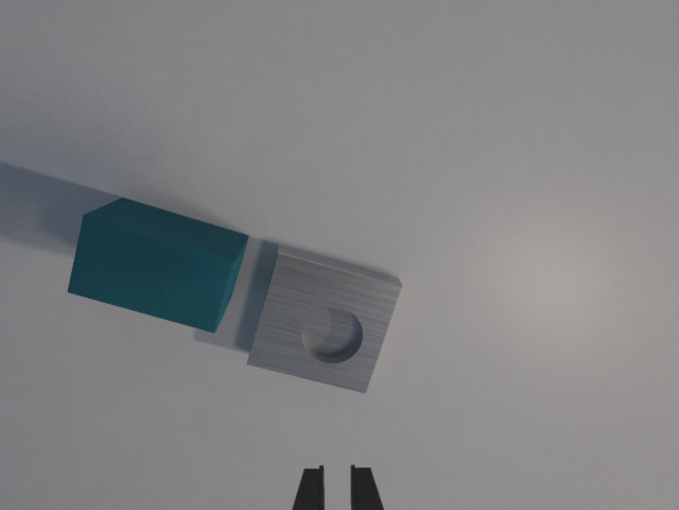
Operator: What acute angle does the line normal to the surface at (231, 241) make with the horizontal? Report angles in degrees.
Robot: 0 degrees
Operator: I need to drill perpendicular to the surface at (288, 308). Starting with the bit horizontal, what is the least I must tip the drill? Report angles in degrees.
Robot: 90 degrees
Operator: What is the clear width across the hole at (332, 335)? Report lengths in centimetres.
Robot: 3 cm
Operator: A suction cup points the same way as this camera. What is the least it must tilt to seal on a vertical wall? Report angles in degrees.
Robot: 75 degrees
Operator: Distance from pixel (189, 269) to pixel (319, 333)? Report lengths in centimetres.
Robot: 8 cm
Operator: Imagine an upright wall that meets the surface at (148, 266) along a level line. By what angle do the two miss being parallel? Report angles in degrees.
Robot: 90 degrees
